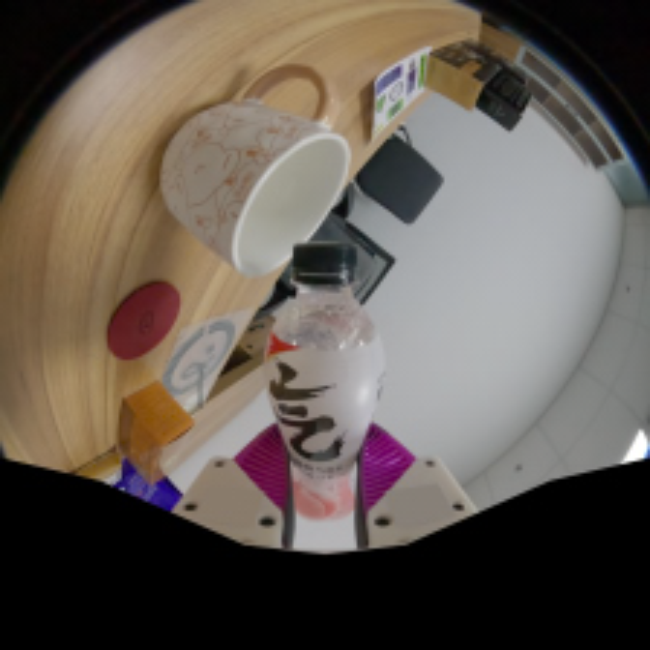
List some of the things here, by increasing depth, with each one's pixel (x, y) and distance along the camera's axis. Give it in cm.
- white mug: [251, 181], 7.9 cm
- red round coaster: [149, 311], 18.7 cm
- orange box: [152, 416], 22.6 cm
- black square object: [372, 265], 102.6 cm
- black square object: [398, 178], 107.8 cm

